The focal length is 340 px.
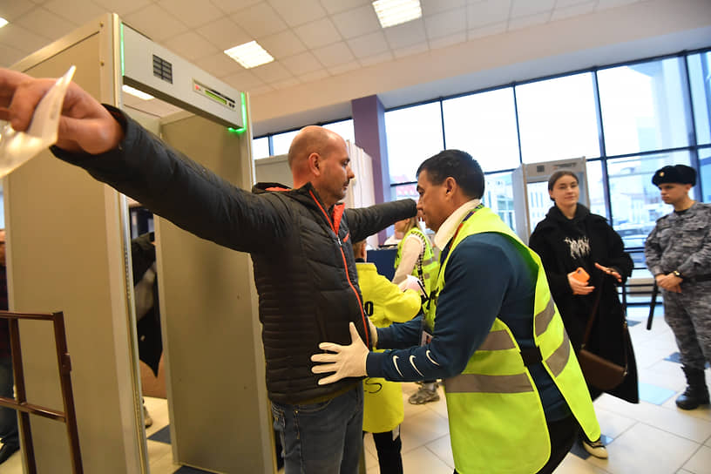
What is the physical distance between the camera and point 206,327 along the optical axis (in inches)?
79.8

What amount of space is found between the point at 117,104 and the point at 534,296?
1502 millimetres

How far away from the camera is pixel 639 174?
18.0 ft

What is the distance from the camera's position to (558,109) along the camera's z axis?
5.84 meters

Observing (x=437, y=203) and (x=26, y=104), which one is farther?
(x=437, y=203)

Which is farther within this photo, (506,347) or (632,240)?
(632,240)

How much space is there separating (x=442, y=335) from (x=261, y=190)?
0.66 m

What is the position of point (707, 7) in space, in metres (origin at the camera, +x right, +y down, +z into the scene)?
(4.80, -3.13, 4.67)

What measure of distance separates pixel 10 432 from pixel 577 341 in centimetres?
375

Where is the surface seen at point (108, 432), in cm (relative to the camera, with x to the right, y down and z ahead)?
(-90, 71, 125)

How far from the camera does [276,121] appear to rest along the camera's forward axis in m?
7.08

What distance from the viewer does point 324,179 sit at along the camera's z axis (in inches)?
41.8

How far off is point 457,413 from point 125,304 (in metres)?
1.18

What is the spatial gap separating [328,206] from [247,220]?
0.40 metres

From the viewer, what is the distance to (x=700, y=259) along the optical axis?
2291 millimetres

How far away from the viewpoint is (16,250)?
138cm

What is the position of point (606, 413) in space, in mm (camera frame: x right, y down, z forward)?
(1828, 1288, 2496)

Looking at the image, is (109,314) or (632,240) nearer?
(109,314)

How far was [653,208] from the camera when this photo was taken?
546 cm

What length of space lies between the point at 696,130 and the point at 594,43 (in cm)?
211

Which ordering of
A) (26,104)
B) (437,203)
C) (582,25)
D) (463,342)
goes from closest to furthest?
(26,104)
(463,342)
(437,203)
(582,25)

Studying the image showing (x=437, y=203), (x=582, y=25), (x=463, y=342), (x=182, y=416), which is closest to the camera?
(x=463, y=342)

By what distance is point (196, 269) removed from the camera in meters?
2.04
